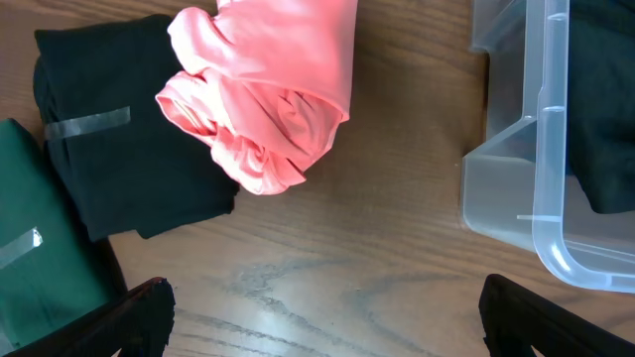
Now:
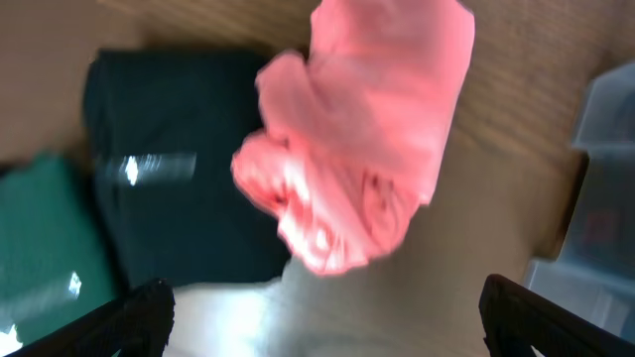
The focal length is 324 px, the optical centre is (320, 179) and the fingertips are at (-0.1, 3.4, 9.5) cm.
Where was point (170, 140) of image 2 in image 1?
[105, 97]
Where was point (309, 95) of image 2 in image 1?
[211, 33]
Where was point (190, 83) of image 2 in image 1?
[115, 47]
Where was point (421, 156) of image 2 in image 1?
[324, 68]
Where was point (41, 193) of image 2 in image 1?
out of view
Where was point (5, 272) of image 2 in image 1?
out of view
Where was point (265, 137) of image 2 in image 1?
[181, 74]
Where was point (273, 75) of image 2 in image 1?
[178, 22]
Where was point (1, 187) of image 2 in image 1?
out of view
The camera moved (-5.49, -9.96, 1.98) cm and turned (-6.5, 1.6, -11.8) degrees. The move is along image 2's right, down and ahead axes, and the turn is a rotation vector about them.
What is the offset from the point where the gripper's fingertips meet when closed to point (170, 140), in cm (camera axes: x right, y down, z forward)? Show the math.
Same point in image 1: (105, 97)
Lens distortion: small
Corrected for the turn = (105, 97) rotated by (6.5, -1.6, 11.8) degrees = (108, 8)
Disparity in y = 8 − 140 = -132 px
Pixels from centre = 8 − 179 = -171 px
Depth = (focal length × move down − pixels from centre × move ahead) ÷ disparity = (324 × (-9.96) − (-171) × 1.98) ÷ (-132) = (-3227.04 − (-338.58)) ÷ (-132) = -2888.46 ÷ (-132) = 21.9 cm
Right of the camera = (x − centre x) × depth ÷ focal length = (170 − 320) × 21.9 ÷ 324 = -10.1 cm
Down from the camera = (y − centre y) × depth ÷ focal length = (140 − 179) × 21.9 ÷ 324 = -2.6 cm
Offset = (right, down, depth) − fingertips = (-10.1, -2.6, 21.9) − (-0.1, 3.4, 9.5) = (-10.0, -6.0, 12.4) cm
Between the fingers? no
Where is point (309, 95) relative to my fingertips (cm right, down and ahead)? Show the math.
Same point in image 1: (211, 33)
Lens distortion: small
Corrected for the turn = (211, 33) rotated by (6.5, -1.6, 11.8) degrees = (232, -37)
Disparity in y = -37 − 95 = -132 px
Pixels from centre = -37 − 179 = -216 px
Depth = (focal length × move down − pixels from centre × move ahead) ÷ disparity = (324 × (-9.96) − (-216) × 1.98) ÷ (-132) = (-3227.04 − (-427.68)) ÷ (-132) = -2799.36 ÷ (-132) = 21.2 cm
Right of the camera = (x − centre x) × depth ÷ focal length = (309 − 320) × 21.2 ÷ 324 = -0.7 cm
Down from the camera = (y − centre y) × depth ÷ focal length = (95 − 179) × 21.2 ÷ 324 = -5.5 cm
Offset = (right, down, depth) − fingertips = (-0.7, -5.5, 21.2) − (-0.1, 3.4, 9.5) = (-0.6, -8.9, 11.7) cm
Between the fingers? no
